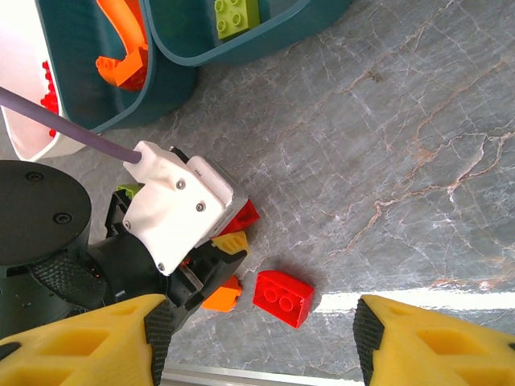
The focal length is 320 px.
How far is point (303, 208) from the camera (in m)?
0.27
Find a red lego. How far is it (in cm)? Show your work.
Position in the image: (282, 295)
Edges: (256, 284), (309, 310)
Size in pixels = sqrt((309 - 256)^2 + (310 - 284)^2) = 59 px
Actual size ≈ 5.0 cm
Depth = focal length * actual size / size in pixels = 320 * 5.0 / 59 = 27.1 cm
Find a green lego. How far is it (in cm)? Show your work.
Position in the image: (236, 15)
Edges: (216, 20), (259, 15)
Size in pixels = sqrt((259 - 216)^2 + (20 - 15)^2) = 43 px
Actual size ≈ 3.5 cm
Depth = focal length * actual size / size in pixels = 320 * 3.5 / 43 = 26.0 cm
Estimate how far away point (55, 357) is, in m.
0.06
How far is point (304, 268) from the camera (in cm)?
27.5
